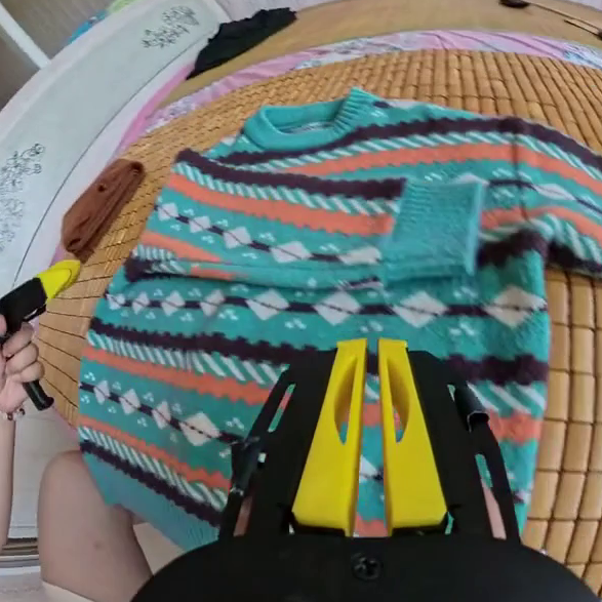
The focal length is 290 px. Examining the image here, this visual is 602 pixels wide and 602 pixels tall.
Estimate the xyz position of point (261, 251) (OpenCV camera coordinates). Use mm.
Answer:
(-45, -54, 321)

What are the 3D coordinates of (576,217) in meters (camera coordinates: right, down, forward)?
(0.222, -0.081, 0.162)

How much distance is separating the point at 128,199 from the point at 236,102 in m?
0.336

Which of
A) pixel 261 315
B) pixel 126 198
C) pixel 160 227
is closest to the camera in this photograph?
pixel 261 315

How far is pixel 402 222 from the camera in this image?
0.838ft

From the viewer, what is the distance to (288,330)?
264mm

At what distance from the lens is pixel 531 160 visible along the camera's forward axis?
219 mm

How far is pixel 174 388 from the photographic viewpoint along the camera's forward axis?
295 millimetres

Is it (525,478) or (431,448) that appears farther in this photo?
(525,478)

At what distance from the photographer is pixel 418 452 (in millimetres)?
62

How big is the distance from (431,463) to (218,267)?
0.309 meters

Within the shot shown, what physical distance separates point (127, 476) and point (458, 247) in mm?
441

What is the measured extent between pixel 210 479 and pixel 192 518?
0.055m

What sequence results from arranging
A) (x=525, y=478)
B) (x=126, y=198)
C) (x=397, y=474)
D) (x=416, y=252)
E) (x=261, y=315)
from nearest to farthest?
(x=397, y=474), (x=525, y=478), (x=416, y=252), (x=261, y=315), (x=126, y=198)

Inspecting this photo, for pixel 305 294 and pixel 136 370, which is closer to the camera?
pixel 305 294

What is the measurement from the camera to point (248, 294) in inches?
11.80

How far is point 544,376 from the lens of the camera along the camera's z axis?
14.3cm

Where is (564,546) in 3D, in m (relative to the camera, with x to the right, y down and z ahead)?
(0.188, 0.182, 0.098)

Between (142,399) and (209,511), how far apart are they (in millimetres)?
164

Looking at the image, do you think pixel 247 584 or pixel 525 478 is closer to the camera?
pixel 247 584

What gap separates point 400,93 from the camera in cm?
38.3

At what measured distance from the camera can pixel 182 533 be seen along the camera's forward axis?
230mm

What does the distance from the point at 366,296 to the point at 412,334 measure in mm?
54
